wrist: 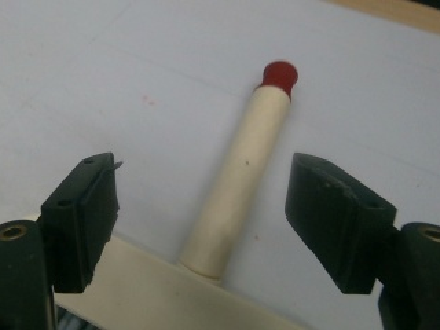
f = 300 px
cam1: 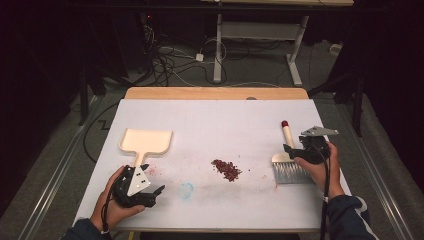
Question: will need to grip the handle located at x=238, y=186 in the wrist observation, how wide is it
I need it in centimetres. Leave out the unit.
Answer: 2.1

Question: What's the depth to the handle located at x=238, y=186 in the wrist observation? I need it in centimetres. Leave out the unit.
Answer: 15.4

